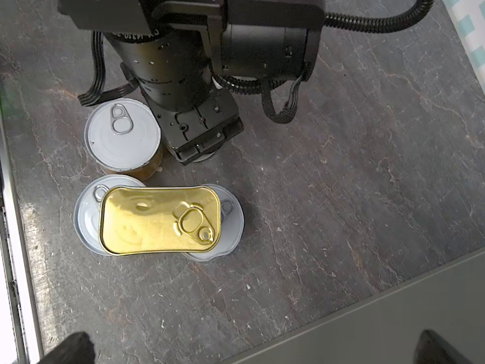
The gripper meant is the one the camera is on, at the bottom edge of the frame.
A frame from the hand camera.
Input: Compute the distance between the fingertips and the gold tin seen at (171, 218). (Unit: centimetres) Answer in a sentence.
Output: Measured at the fingertips, my distance to the gold tin is 20.5 centimeters.
